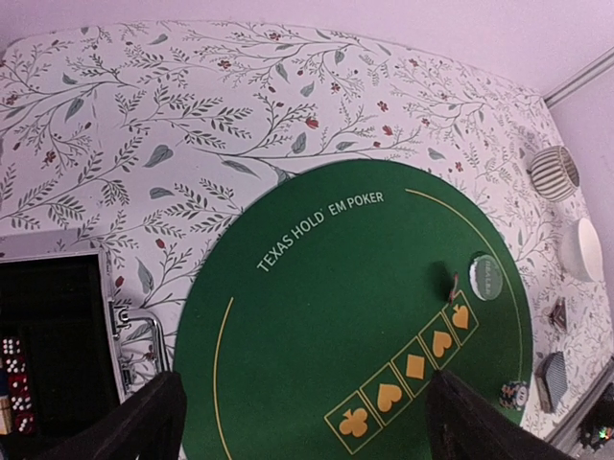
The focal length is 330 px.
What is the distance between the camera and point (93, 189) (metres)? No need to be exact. 0.26 meters
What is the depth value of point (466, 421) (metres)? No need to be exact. 0.07 meters
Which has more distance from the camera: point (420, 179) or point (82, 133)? point (420, 179)
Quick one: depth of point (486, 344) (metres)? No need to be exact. 0.36 meters
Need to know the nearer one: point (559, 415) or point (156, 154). point (156, 154)
